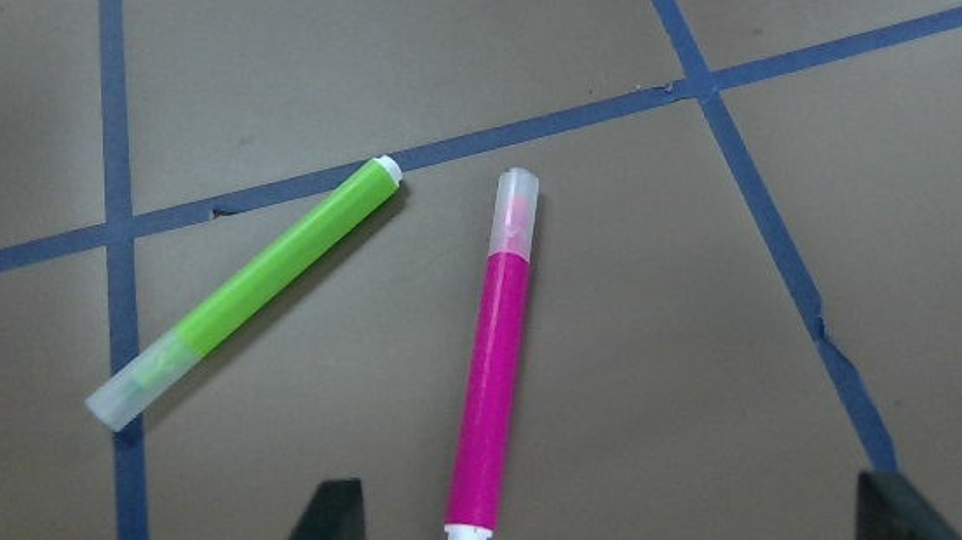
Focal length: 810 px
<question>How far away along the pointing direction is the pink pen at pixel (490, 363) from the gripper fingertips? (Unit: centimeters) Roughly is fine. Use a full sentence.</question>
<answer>For the fingertips to be even with the pink pen at pixel (490, 363), the arm must advance 11 centimeters.</answer>
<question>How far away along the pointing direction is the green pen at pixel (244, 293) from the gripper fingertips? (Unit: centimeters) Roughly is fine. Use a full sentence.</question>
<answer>For the fingertips to be even with the green pen at pixel (244, 293), the arm must advance 13 centimeters.</answer>
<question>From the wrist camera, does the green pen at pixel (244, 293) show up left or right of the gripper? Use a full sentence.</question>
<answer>Relative to the gripper, the green pen at pixel (244, 293) is on the left.</answer>
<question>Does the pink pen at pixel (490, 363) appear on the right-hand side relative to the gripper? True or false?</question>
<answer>false</answer>
